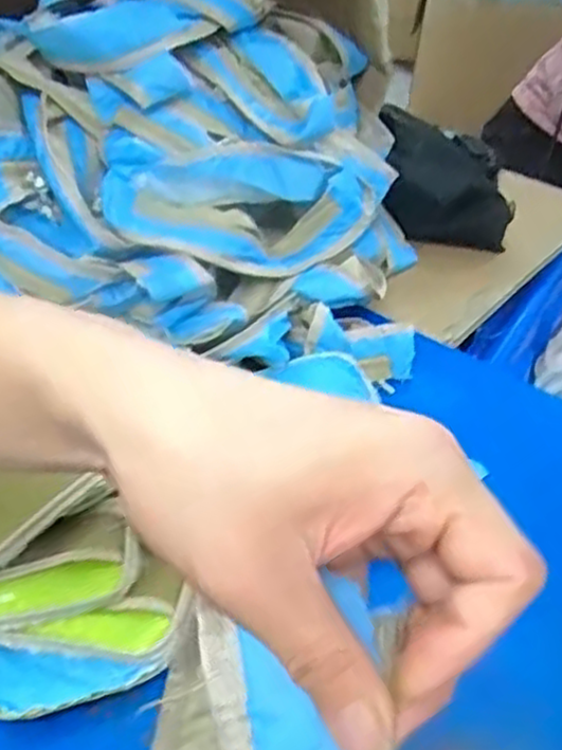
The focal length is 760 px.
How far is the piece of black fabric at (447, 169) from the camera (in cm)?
92.9
